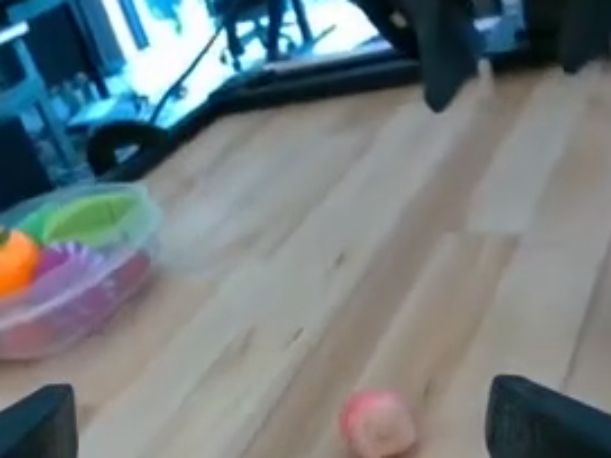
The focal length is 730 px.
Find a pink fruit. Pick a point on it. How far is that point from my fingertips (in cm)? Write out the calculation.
Where the fingertips would meet: at (279, 413), depth ≈ 11.0 cm
Pink fruit: at (376, 423), depth ≈ 28.1 cm
Forward = object depth - fingertip depth = 28.1 - 11.0 = 17.1 cm
Right of the fingertips ≈ 5.3 cm
Down from the fingertips ≈ 3.4 cm
Distance = sqrt(forward^2 + right^2 + down^2) = sqrt(17.1^2 + 5.3^2 + 3.4^2) = 18.2 cm
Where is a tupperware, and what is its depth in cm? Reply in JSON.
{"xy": [93, 221], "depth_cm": 51.8}
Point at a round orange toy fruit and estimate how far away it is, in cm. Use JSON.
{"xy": [3, 252], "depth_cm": 47.2}
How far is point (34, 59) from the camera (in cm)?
442.4
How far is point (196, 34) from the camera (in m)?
5.005
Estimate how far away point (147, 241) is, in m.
0.502
